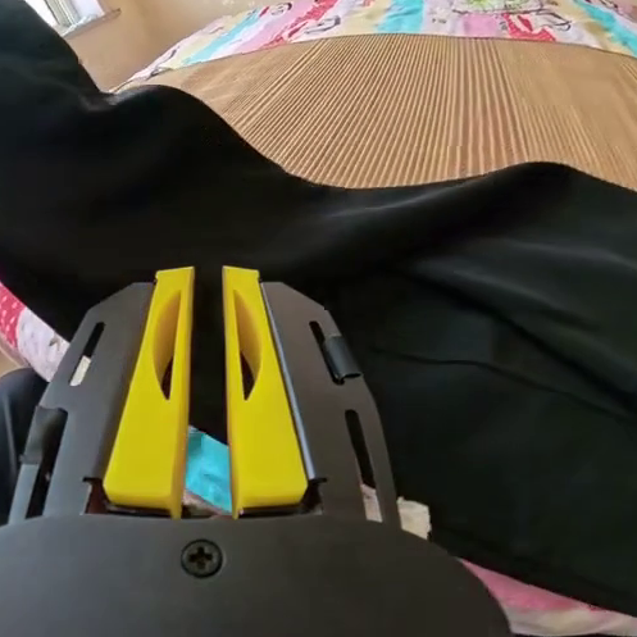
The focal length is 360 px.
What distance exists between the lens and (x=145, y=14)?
148.5cm

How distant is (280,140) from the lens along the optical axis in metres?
0.526

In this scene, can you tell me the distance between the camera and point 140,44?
5.026 ft

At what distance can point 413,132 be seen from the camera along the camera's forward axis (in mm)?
482

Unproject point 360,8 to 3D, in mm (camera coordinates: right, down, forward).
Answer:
(249, -1112, 1050)

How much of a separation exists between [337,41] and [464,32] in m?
0.365

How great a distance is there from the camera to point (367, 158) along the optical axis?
458mm

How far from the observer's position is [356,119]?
52.8 centimetres

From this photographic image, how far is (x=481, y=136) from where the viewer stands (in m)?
0.451

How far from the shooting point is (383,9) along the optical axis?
100.2 cm

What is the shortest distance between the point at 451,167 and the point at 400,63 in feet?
1.360

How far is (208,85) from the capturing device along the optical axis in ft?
2.601

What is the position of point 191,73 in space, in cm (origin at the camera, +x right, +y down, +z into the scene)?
(-35.6, -77.6, 91.9)

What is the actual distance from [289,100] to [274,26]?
34.43 inches

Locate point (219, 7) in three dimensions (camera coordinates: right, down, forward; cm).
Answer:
(-41.1, -170.5, 146.3)
